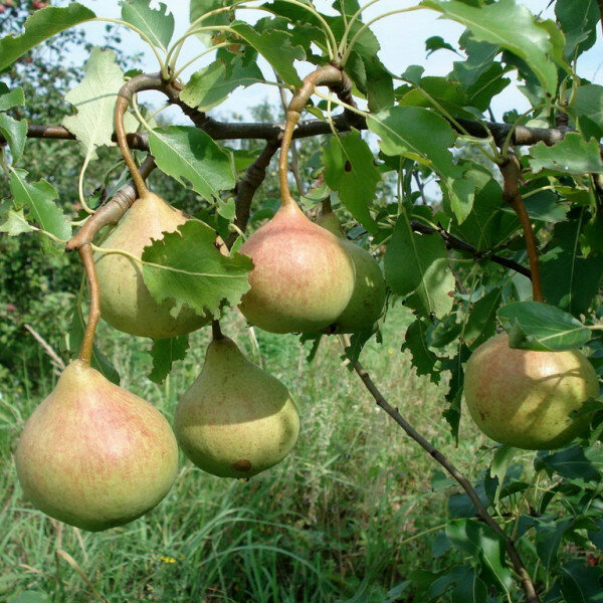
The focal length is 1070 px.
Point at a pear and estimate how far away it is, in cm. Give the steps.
Location: (95, 452)
Opposite edges: (41, 402), (154, 505)
Size in pixels = sqrt((154 - 41)**2 + (505 - 402)**2) = 153 px
Physical size ~ 6.2 cm
Distance from the camera = focal length * physical size / size in pixels = 1070 * 6.2 / 153 = 43.4 cm
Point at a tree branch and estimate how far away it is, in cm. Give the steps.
Location: (310, 129)
Opposite edges: (0, 137), (567, 129)
Size in pixels = sqrt((567 - 0)**2 + (137 - 129)**2) = 567 px
Physical size ~ 28.9 cm
Distance from the camera = focal length * physical size / size in pixels = 1070 * 28.9 / 567 = 54.5 cm
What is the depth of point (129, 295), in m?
0.453
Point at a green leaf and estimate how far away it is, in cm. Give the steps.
Location: (425, 149)
Opposite edges: (387, 109), (472, 203)
Size in pixels = sqrt((472 - 387)**2 + (203 - 109)**2) = 127 px
Physical size ~ 5.6 cm
Distance from the camera = focal length * physical size / size in pixels = 1070 * 5.6 / 127 = 47.2 cm
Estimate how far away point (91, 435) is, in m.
0.431
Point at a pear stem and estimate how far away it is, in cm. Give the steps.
Location: (295, 113)
Opposite edges: (282, 206), (329, 64)
Size in pixels = sqrt((329 - 282)**2 + (206 - 64)**2) = 150 px
Physical size ~ 6.7 cm
Distance from the camera = focal length * physical size / size in pixels = 1070 * 6.7 / 150 = 47.8 cm
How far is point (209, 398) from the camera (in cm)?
51.6
